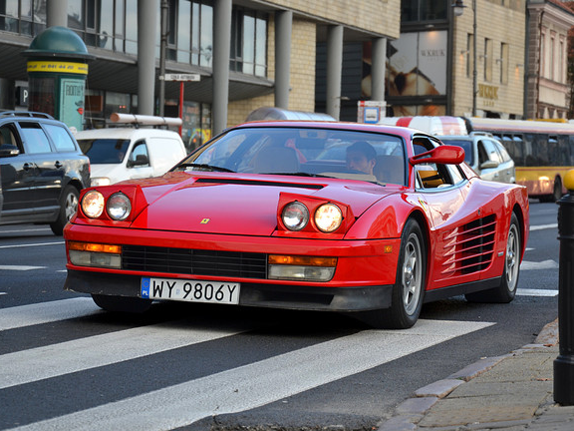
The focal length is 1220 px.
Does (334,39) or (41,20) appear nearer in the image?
(41,20)

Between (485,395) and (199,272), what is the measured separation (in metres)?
2.32

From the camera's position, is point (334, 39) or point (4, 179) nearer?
point (4, 179)

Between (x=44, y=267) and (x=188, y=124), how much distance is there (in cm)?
3658

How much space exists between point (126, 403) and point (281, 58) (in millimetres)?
44380

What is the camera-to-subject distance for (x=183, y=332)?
24.0 ft

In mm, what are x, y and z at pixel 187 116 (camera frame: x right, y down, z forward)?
(-3912, -3912, 48141)

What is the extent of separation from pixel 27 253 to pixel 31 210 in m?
3.22

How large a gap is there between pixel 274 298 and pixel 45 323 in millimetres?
1510

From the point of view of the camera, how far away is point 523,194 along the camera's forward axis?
10297 millimetres

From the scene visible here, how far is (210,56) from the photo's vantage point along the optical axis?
46.9 m

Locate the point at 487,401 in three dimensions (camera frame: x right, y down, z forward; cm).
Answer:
(85, 78, 514)

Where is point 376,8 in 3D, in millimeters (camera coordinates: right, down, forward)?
(4156, -9636, 56892)

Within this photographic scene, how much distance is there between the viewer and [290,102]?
53.0 metres

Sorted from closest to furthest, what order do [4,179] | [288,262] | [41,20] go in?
[288,262]
[4,179]
[41,20]

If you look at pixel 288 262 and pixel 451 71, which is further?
pixel 451 71

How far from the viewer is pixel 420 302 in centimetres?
796

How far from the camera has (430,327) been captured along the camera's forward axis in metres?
8.00

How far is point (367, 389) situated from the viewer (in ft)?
18.6

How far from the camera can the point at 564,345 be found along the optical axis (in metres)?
5.17

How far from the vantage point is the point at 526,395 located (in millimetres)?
5235

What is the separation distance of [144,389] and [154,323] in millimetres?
2186

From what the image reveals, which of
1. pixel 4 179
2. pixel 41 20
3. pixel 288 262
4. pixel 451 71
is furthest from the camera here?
pixel 451 71
